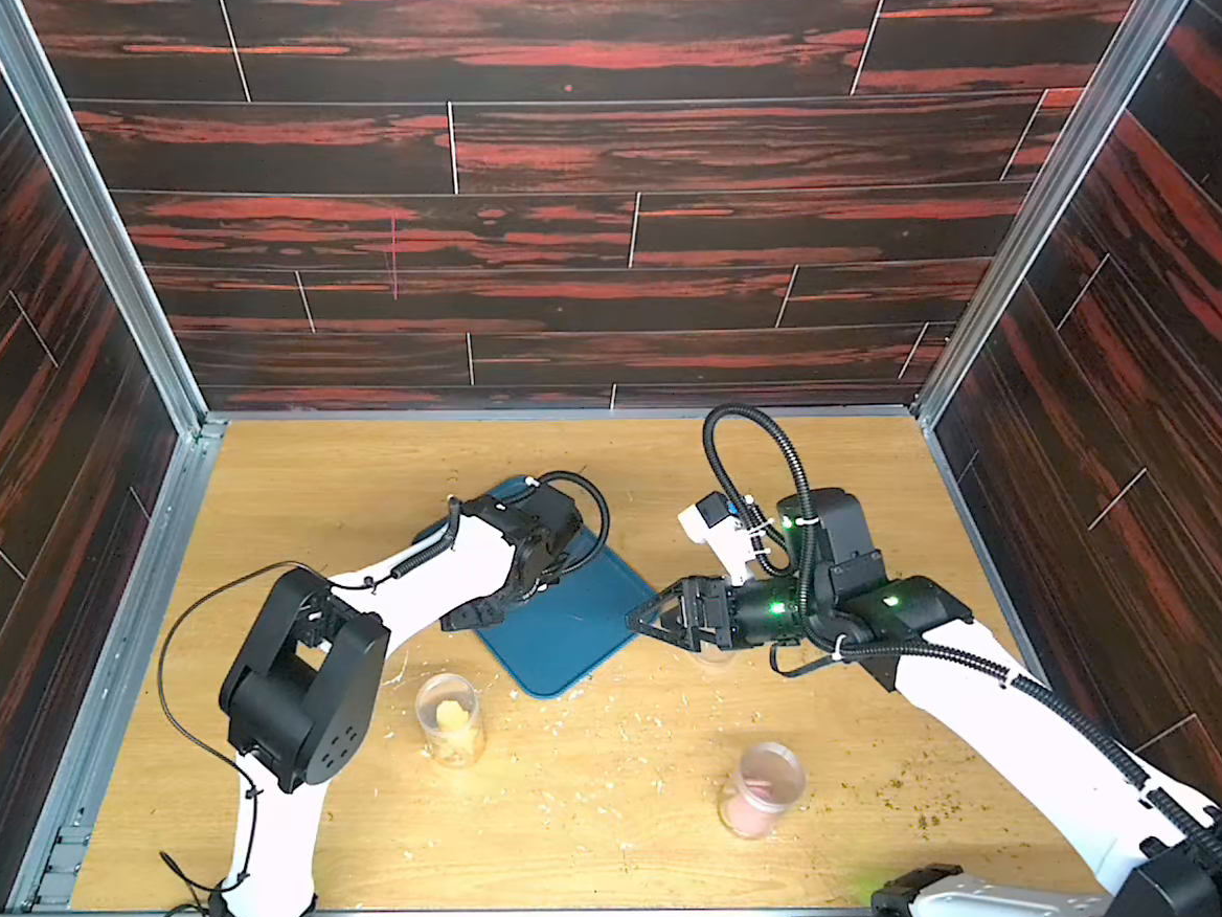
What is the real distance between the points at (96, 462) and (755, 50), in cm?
93.1
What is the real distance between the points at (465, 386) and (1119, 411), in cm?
83.8
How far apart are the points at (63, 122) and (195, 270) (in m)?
0.220
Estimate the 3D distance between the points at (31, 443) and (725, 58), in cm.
87.5
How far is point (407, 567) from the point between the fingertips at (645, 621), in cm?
28.3
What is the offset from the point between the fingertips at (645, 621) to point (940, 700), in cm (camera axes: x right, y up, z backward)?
16.9, -1.5, 23.3
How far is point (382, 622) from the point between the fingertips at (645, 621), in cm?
32.2
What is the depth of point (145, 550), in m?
1.119
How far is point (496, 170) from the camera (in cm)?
92.7
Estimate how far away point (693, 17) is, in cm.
79.0
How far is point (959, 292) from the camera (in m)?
1.083
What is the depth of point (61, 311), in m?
0.921
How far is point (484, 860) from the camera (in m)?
0.818
